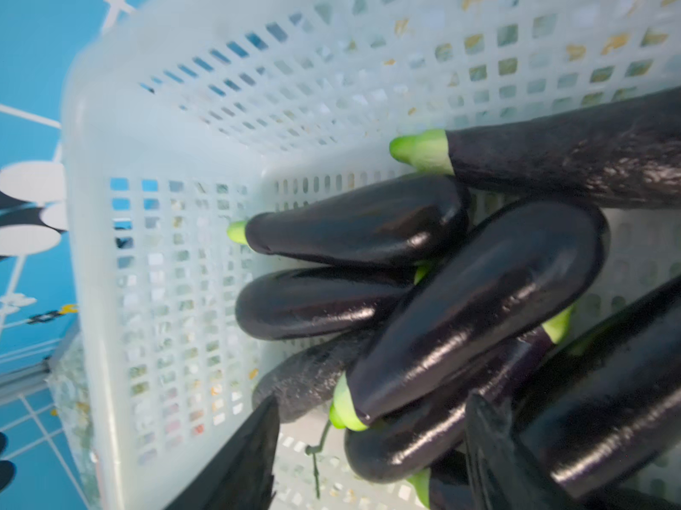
Is the white basket at (x=267, y=133) supposed to come closer to the camera or go farther from the camera to get to the dark purple eggplant at (x=650, y=372)? Format: JSON
Answer:
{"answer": "closer"}
As the picture shows it, must the white basket at (x=267, y=133) be moved right or left so that it lines up with the unmoving gripper? Format: JSON
Answer:
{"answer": "right"}
Reply with right or left: which side of the dark purple eggplant at (x=650, y=372) is the white basket at (x=267, y=133) on in the image? Format: JSON
Answer:
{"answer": "left"}
What horizontal direction, left or right, takes the topmost eggplant at (x=395, y=222) to the dark purple eggplant at (x=650, y=372) in this picture? Format: JSON
Answer:
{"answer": "right"}
The white basket at (x=267, y=133) remains still. In the picture, must the dark purple eggplant at (x=650, y=372) travel down or up to get to it? Format: JSON
Answer:
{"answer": "up"}
